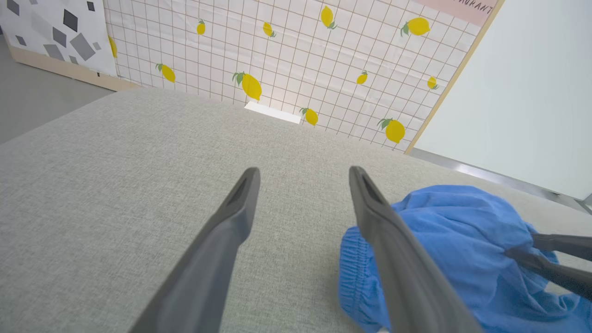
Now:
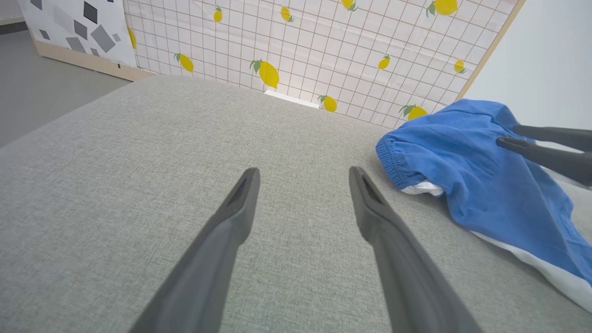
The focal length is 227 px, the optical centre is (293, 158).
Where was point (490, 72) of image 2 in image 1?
[461, 88]
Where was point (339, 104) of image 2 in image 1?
[320, 116]
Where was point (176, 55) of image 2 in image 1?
[158, 65]
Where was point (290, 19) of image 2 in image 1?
[272, 34]
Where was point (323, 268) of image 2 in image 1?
[285, 280]
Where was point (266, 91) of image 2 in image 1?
[248, 103]
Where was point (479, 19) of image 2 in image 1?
[449, 40]
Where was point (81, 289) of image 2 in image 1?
[45, 304]
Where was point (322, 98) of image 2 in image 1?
[303, 110]
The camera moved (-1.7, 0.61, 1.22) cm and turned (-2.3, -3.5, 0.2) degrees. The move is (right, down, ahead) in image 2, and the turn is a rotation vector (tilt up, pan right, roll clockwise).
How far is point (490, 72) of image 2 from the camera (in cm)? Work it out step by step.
In image 1: (461, 88)
Lens distortion: too large to triangulate
Estimated depth ≈ 85.1 cm
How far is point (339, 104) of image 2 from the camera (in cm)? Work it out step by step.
In image 1: (320, 116)
Lens distortion: small
With the camera's turn undone = (320, 116) rotated by (2.3, 3.5, -0.2) degrees = (334, 106)
Shift in x = 334 - 339 = -5 px, too small to triangulate
Estimated depth ≈ 87.6 cm
